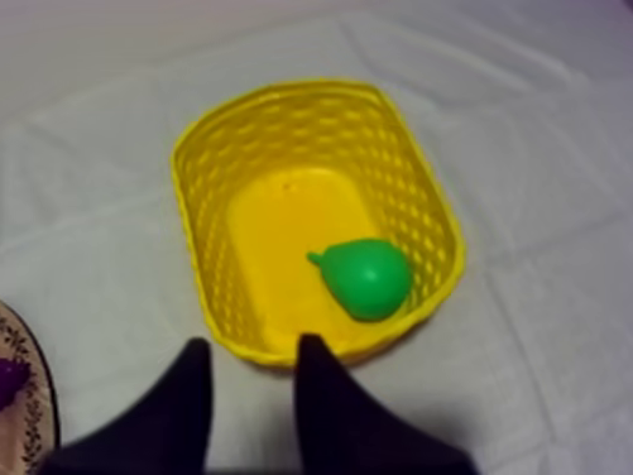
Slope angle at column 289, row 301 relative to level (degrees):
1°
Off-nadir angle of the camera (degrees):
26°
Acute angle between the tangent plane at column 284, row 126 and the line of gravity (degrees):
4°
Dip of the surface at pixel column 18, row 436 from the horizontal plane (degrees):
10°
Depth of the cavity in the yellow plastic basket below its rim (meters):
0.102 meters
